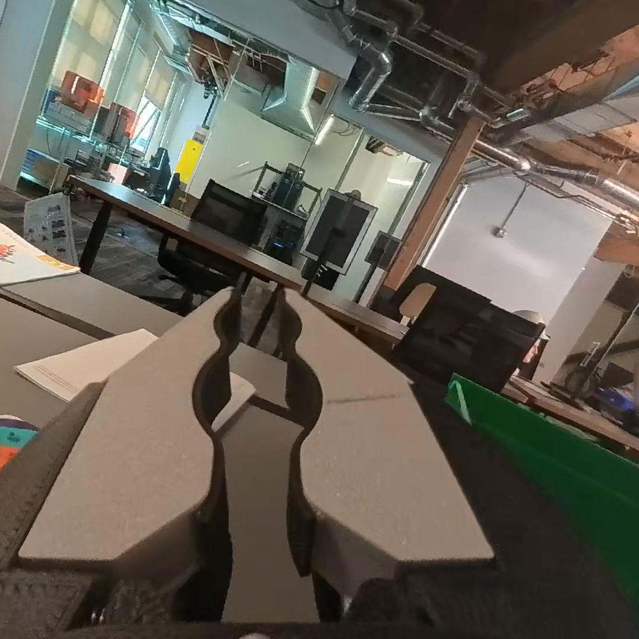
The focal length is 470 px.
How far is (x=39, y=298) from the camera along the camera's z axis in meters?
0.40

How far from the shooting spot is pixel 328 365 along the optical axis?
0.10 m

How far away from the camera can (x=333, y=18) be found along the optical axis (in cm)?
447.2

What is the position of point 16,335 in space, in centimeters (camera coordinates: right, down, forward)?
(-22.4, 1.3, 31.9)

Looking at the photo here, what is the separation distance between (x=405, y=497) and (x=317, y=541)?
0.050 ft

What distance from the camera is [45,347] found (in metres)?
0.32

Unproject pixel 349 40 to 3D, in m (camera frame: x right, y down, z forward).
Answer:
(0.214, -2.560, 4.562)

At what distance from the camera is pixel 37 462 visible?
72 mm

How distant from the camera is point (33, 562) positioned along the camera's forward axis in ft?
0.19

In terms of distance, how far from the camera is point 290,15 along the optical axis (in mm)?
4611

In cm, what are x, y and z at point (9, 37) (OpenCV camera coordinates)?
(-305.4, -272.3, 433.7)

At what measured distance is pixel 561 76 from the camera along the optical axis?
4.42 metres

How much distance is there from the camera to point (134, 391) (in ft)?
0.29
